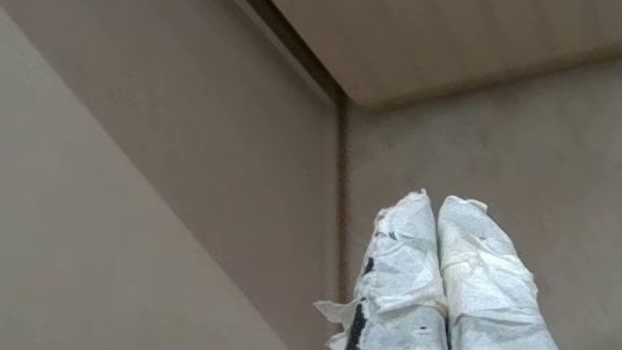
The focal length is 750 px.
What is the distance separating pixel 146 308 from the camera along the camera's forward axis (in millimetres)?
527

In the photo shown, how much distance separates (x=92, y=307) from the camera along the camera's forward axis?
47.7 centimetres

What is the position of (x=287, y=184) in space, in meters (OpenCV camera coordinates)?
(-0.022, 0.011, 0.776)

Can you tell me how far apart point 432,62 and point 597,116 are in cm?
18.8

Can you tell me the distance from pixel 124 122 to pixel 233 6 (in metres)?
0.238

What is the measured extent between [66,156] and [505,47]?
47.1 cm

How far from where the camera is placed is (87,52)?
0.523 meters

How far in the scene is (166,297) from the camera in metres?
0.549

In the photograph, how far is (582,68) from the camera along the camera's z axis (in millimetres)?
825

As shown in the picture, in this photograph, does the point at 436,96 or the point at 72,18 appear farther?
the point at 436,96

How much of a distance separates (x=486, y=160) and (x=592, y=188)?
0.402ft

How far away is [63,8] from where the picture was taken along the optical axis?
507mm

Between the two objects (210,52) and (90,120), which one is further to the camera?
(210,52)

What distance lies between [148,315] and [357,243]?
0.376 meters

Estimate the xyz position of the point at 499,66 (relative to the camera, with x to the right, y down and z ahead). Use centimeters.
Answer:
(20.2, -11.4, 80.1)

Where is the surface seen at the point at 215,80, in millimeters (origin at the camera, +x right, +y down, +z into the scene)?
(-81, -80, 675)

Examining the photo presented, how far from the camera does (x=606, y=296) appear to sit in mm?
712

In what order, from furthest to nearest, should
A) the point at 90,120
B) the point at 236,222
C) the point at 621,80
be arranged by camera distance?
the point at 621,80 → the point at 236,222 → the point at 90,120

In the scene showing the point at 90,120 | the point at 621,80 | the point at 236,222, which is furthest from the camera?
the point at 621,80

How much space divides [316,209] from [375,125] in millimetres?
150

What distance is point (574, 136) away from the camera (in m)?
0.796

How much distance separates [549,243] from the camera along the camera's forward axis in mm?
759

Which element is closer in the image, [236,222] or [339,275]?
[236,222]
